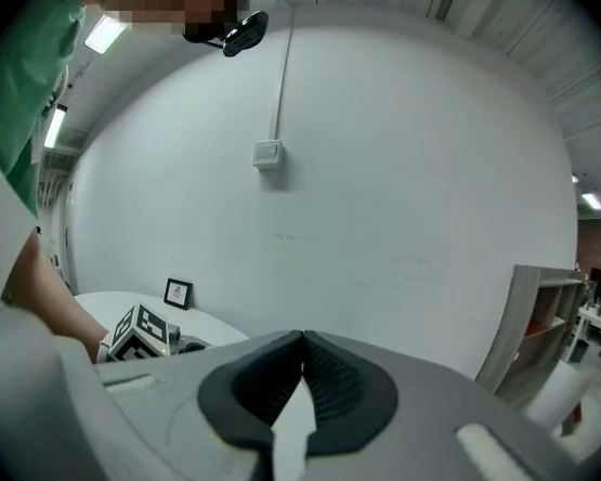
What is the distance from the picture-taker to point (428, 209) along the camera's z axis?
1.460 feet

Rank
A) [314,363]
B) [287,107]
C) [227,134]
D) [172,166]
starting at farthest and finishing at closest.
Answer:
1. [172,166]
2. [227,134]
3. [287,107]
4. [314,363]

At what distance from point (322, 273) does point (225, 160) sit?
1.786 ft

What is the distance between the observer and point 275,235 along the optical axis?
21.00 inches

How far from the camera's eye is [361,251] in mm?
487

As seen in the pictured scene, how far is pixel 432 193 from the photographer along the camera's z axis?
0.441 meters

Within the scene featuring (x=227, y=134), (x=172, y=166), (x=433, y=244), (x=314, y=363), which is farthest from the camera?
(x=172, y=166)

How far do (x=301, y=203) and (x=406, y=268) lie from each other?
1.300ft

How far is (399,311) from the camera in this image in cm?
46.4

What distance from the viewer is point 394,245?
1.534ft

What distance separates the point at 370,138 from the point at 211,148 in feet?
1.972

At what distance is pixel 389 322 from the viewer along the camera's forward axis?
1.539ft

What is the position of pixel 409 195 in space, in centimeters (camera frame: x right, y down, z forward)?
(34.6, -14.7, 45.6)

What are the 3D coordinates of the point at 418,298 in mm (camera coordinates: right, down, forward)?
(393, 189, 452)

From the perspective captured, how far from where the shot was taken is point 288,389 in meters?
0.077

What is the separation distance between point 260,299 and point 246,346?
0.507m

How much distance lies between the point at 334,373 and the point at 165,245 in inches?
33.84

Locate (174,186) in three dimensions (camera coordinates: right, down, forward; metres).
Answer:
(-0.561, -0.247, 0.618)

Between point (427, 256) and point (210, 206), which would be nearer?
point (427, 256)

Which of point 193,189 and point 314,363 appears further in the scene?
point 193,189

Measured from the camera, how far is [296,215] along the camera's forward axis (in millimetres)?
521

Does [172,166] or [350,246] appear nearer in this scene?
[350,246]

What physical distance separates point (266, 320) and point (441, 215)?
701mm
